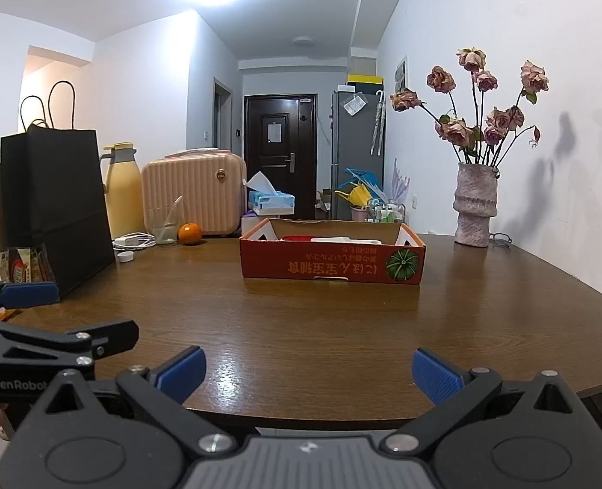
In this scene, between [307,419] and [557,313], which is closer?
[307,419]

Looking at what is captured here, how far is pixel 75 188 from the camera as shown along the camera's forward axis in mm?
530

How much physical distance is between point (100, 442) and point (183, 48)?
11.553 feet

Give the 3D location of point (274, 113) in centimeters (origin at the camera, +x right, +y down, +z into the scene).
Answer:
(-44.0, -212.7, 485.9)

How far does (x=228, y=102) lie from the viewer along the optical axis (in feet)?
13.758

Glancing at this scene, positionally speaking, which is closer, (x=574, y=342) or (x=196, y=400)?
(x=196, y=400)

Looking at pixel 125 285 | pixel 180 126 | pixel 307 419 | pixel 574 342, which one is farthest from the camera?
pixel 180 126

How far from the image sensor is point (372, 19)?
103.64 inches

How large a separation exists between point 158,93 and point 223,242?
108.67 inches

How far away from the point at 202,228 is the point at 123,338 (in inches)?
29.41

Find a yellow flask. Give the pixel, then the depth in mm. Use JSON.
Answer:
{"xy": [121, 189], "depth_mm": 866}

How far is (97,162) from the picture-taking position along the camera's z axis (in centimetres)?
61.9

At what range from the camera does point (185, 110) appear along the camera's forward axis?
9.168 feet

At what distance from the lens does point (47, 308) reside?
1.388ft

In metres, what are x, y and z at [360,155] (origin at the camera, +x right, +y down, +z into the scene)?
(0.629, -0.963, 3.284)

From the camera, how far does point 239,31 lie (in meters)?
3.328

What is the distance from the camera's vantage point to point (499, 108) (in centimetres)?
94.2

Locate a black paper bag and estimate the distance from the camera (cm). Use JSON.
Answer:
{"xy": [57, 206], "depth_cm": 46.7}

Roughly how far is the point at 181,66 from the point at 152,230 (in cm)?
269.5

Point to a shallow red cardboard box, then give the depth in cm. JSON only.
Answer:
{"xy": [331, 261], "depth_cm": 54.4}
